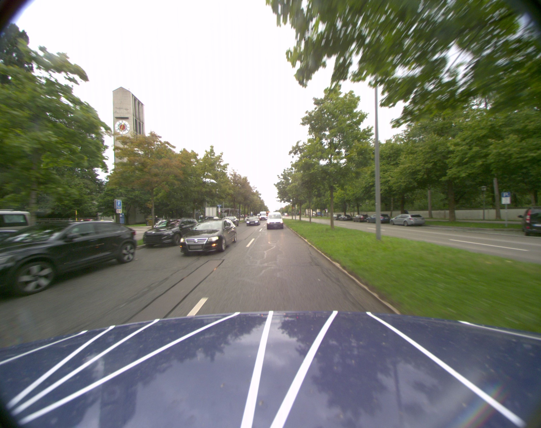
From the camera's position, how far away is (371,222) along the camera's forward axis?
1211 inches

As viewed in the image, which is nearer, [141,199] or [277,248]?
[277,248]

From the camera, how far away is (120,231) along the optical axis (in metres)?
6.96

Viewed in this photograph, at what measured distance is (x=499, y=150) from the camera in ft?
43.8

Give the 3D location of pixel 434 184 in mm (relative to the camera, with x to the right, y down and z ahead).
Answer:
(22704, -4375, 26514)

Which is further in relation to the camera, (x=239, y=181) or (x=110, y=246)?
(x=239, y=181)

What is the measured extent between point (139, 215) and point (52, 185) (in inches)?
2032

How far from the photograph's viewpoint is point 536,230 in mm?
11690

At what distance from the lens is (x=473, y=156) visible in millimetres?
15232

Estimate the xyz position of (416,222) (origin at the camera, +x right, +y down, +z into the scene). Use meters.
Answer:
(16.34, 0.71, 21.48)

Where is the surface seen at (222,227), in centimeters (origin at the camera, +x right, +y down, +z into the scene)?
(-238, 53, 924)

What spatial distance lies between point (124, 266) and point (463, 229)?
25612mm

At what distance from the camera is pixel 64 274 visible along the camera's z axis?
4848 mm

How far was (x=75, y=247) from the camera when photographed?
5.18m

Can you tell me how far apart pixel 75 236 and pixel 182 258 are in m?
3.29

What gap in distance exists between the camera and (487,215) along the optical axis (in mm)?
27600

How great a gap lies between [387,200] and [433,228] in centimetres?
3353

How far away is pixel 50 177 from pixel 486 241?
69.3 ft

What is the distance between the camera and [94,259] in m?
5.67

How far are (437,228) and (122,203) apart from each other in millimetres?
45393

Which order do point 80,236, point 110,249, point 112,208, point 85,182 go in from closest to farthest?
1. point 80,236
2. point 110,249
3. point 112,208
4. point 85,182

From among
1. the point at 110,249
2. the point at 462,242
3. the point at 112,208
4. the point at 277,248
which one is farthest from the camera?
the point at 112,208

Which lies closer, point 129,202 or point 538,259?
point 538,259
